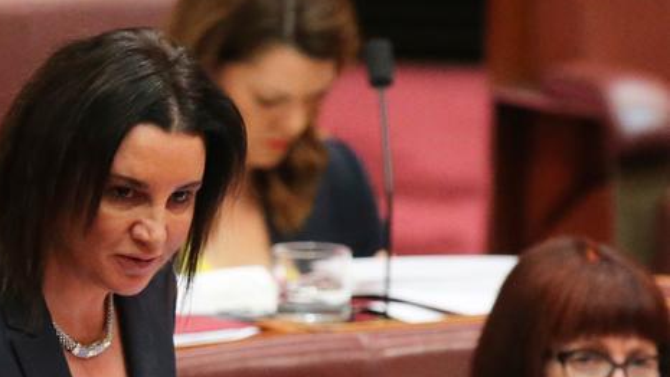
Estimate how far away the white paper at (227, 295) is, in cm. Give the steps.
Edges: (177, 296), (277, 295)
Physical size across the line of sight: about 10.2 cm
Size in the image = sqrt((277 - 177)^2 + (296 - 295)^2) = 100 px
Focal length: about 11470 px
Depth = focal length * physical size / size in the image = 11470 * 10.2 / 100 = 1169.9 cm
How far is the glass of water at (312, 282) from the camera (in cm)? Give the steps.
Edges: (311, 241), (311, 322)
Physical size across the line of sight: about 8.2 cm
Size in the image = 322 - 241 = 81 px
Depth = focal length * physical size / size in the image = 11470 * 8.2 / 81 = 1161.2 cm
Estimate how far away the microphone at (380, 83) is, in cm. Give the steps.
Edges: (366, 42), (387, 316)
Physical size across the line of sight: about 28.3 cm
Size in the image = sqrt((387 - 366)^2 + (316 - 42)^2) = 275 px
Depth = focal length * physical size / size in the image = 11470 * 28.3 / 275 = 1180.4 cm
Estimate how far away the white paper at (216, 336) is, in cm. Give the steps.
Edges: (173, 341), (259, 331)
Physical size across the line of sight: about 8.6 cm
Size in the image = sqrt((259 - 173)^2 + (341 - 331)^2) = 87 px
Depth = focal length * physical size / size in the image = 11470 * 8.6 / 87 = 1133.8 cm
